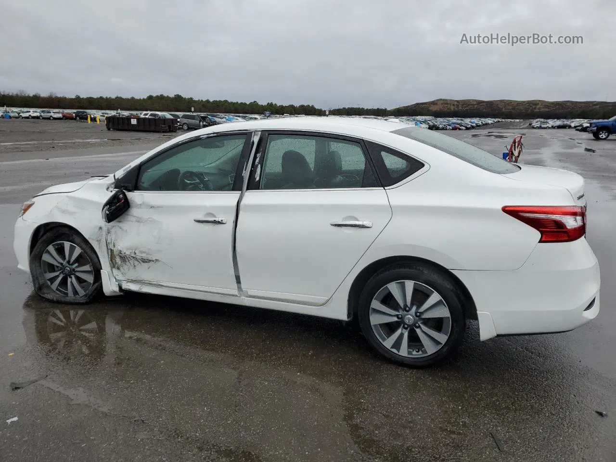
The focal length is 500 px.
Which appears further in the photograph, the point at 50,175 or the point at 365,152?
the point at 50,175

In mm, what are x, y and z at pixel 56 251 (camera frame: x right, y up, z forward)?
(-2242, -186, 4445)

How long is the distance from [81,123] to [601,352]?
6190cm

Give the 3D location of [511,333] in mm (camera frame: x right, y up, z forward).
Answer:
(1278, -646, 3139)

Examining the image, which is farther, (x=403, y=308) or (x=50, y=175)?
(x=50, y=175)

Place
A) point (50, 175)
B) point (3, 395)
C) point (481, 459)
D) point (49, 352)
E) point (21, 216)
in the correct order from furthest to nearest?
point (50, 175), point (21, 216), point (49, 352), point (3, 395), point (481, 459)

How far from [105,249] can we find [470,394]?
3064mm

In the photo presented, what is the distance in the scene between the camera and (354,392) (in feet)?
10.3

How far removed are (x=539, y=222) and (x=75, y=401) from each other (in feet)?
9.83

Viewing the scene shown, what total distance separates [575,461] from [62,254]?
4127 mm

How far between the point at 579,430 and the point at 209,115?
56.7 m

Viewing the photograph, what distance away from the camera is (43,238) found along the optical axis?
14.7 feet

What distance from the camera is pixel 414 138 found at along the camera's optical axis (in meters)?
3.55

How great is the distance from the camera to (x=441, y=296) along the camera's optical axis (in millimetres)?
3211

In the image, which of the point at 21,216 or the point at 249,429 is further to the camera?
the point at 21,216

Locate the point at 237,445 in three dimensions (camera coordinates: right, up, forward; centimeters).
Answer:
(-37, -114, 264)

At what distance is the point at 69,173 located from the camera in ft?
44.4

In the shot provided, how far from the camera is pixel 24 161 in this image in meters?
16.7

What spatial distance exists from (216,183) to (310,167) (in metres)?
0.77

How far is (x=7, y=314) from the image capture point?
4328mm

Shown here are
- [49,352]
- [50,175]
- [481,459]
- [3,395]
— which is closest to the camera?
[481,459]

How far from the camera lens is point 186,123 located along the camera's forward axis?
46.4 metres

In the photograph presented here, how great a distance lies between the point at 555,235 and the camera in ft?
9.77
